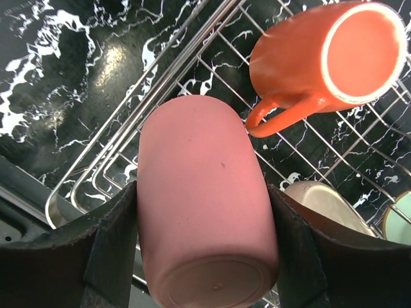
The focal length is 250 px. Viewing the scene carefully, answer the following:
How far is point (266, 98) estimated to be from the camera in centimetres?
22.8

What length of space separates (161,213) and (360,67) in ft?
0.490

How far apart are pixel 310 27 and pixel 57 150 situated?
0.849 ft

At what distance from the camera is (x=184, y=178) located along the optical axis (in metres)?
0.104

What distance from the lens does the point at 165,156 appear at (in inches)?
4.53

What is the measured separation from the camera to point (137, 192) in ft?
0.393

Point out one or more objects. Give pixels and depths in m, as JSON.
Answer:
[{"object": "pink cup", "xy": [206, 192], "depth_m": 0.099}, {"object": "orange mug", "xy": [321, 64], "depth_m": 0.149}, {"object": "dish rack", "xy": [160, 84], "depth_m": 0.261}]

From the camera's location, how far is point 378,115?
307 mm

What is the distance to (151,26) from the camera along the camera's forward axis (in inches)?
9.66

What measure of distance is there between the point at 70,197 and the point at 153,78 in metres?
0.161

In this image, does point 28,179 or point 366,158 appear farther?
point 366,158

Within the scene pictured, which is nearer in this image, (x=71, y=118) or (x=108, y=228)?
(x=108, y=228)

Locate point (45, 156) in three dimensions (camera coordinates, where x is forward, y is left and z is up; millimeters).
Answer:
(263, 171, 1)

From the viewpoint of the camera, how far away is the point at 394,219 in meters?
0.303

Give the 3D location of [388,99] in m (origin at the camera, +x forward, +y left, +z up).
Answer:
(0.303, -0.221, 0.070)

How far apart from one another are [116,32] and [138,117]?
0.084 m

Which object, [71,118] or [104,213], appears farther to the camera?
[71,118]

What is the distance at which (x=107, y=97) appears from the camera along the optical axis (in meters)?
0.256
